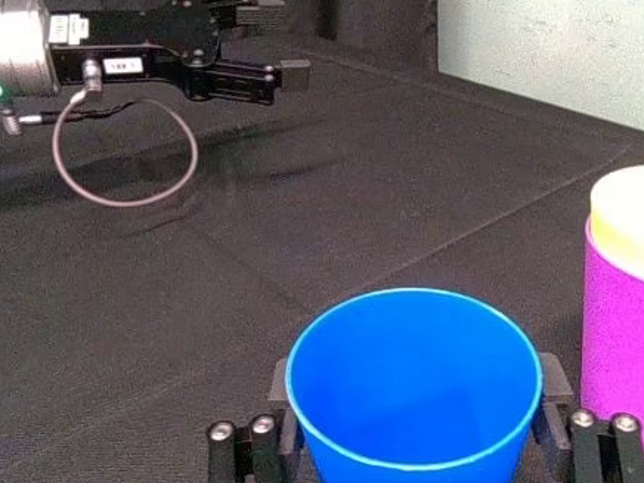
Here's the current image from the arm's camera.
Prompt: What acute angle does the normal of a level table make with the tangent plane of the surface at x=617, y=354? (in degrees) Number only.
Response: 7

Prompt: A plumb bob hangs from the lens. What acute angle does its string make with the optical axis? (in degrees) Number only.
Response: 59

